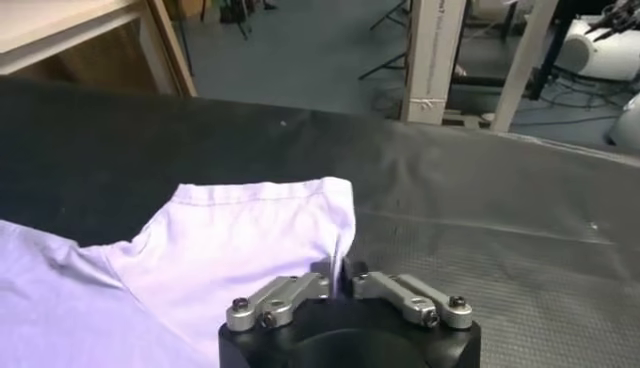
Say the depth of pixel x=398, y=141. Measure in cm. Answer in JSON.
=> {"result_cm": 33.2}
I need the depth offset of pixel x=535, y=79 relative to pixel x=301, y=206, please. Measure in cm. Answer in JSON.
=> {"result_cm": 161.6}
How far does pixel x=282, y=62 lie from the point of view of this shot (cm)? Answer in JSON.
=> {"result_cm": 250.7}
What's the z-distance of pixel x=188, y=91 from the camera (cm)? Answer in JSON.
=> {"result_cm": 107.3}
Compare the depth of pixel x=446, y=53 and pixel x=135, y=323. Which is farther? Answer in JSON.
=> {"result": "pixel x=446, y=53"}
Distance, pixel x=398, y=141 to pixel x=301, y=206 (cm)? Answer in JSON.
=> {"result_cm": 12.9}
